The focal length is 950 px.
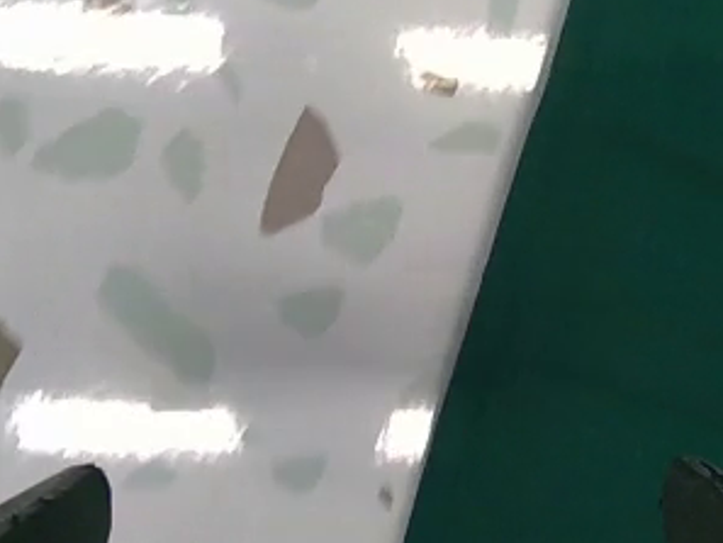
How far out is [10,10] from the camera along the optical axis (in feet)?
0.65

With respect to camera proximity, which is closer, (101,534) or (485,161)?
(101,534)

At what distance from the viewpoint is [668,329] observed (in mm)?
207

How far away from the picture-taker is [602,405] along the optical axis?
21.0cm

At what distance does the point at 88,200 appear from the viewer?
20.4 centimetres

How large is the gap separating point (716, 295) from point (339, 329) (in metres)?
0.08

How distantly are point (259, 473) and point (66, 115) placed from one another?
8.7cm

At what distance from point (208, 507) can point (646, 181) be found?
121 mm

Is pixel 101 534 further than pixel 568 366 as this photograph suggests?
No

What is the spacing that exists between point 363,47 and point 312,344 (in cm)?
6.4

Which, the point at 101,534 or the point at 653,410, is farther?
the point at 653,410

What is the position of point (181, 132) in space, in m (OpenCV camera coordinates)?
(-0.037, -0.028, 0.202)

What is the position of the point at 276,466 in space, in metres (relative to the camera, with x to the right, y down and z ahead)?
(-0.019, 0.044, 0.215)

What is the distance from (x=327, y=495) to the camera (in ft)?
0.71

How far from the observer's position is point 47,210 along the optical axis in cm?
20.4

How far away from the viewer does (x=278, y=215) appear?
205 millimetres

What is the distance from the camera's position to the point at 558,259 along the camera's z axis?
0.20m

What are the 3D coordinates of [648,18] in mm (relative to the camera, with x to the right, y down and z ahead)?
(60, -53, 196)

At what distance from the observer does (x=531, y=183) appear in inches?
7.93

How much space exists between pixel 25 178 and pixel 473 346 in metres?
0.10

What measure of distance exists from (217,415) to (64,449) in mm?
35
